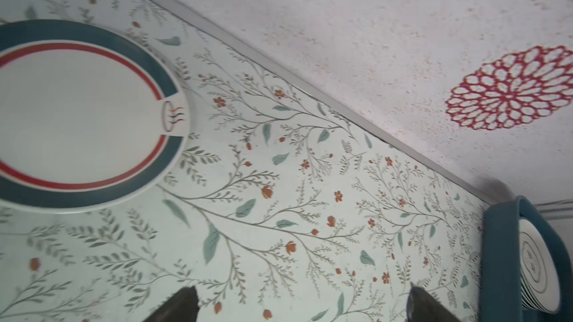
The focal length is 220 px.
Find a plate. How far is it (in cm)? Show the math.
Pixel: (94, 108)
Edges: (94, 26), (94, 208)
Size in pixels = 208 - 26 = 182 px
Physical size ≈ 18.4 cm
Depth = focal length * physical size / size in pixels = 220 * 18.4 / 182 = 22.2 cm
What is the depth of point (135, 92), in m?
0.25
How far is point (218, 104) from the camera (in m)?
0.29
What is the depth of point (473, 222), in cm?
51.5
